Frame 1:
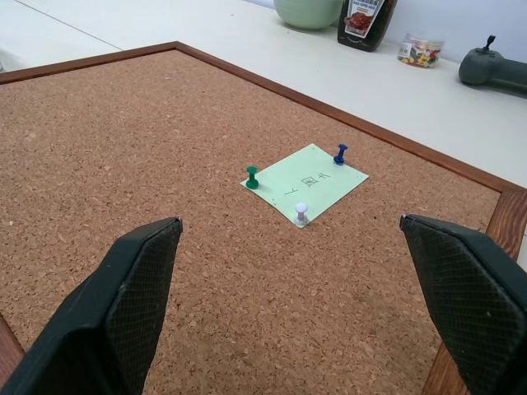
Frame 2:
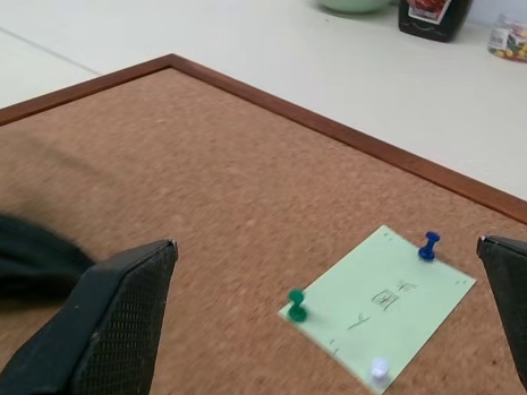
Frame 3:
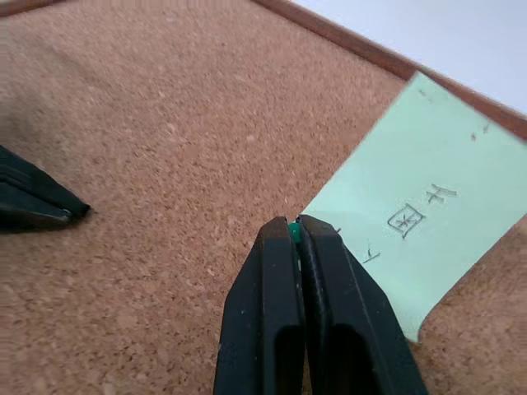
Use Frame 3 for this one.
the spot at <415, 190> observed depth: 4.0in
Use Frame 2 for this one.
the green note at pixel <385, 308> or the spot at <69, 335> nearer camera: the spot at <69, 335>
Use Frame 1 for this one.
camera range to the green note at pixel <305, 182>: 8.4in
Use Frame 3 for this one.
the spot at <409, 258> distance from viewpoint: 3.9in
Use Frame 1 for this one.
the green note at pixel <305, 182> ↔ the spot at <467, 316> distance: 5.8in
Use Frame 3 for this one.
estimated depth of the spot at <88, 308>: 3.8in
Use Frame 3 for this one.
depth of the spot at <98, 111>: 5.9in
